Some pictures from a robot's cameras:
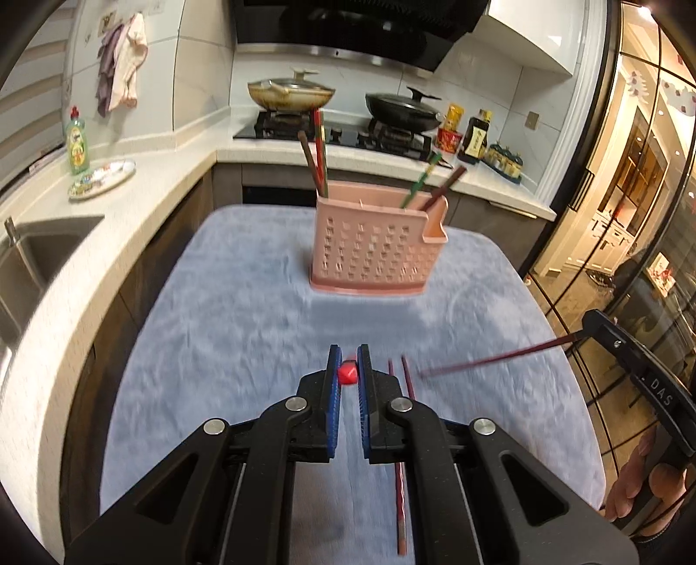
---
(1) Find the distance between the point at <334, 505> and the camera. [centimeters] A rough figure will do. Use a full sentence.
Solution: The distance between the lens and the point at <334, 505> is 19 cm.
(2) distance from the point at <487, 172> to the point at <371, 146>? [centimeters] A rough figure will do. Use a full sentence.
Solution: The distance separating the point at <487, 172> and the point at <371, 146> is roughly 58 cm.
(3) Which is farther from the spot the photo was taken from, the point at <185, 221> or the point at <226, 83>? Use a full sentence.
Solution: Between the point at <185, 221> and the point at <226, 83>, the greater distance from the camera belongs to the point at <226, 83>.
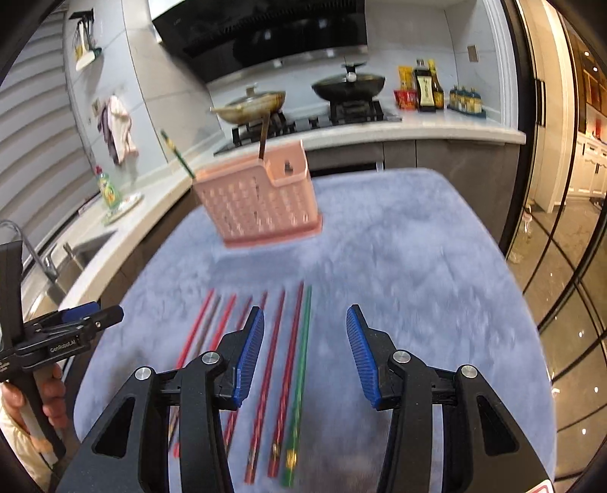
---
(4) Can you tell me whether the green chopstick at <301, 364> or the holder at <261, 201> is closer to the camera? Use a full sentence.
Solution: Comparing how far the green chopstick at <301, 364> and the holder at <261, 201> are from the camera, the nearer is the green chopstick.
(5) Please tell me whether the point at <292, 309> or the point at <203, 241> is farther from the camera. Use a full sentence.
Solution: Looking at the point at <292, 309> and the point at <203, 241>, the one further back is the point at <203, 241>.
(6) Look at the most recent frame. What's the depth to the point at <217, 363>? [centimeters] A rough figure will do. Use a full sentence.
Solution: The point at <217, 363> has a depth from the camera of 7 cm.
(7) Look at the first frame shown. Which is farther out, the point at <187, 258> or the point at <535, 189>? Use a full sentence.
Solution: Comparing the point at <535, 189> and the point at <187, 258>, the more distant object is the point at <535, 189>.
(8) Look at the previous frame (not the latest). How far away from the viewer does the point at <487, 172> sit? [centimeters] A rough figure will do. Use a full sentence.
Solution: The z-distance from the camera to the point at <487, 172> is 101 cm.
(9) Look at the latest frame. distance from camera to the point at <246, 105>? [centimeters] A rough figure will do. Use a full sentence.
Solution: The camera sees the point at <246, 105> at a depth of 78 cm.
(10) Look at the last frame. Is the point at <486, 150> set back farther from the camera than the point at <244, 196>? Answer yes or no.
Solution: yes
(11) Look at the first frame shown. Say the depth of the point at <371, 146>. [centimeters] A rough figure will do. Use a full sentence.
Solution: By my estimate, the point at <371, 146> is 81 cm from the camera.
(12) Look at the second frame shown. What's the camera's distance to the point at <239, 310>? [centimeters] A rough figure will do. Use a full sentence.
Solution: The point at <239, 310> appears at a camera distance of 30 cm.
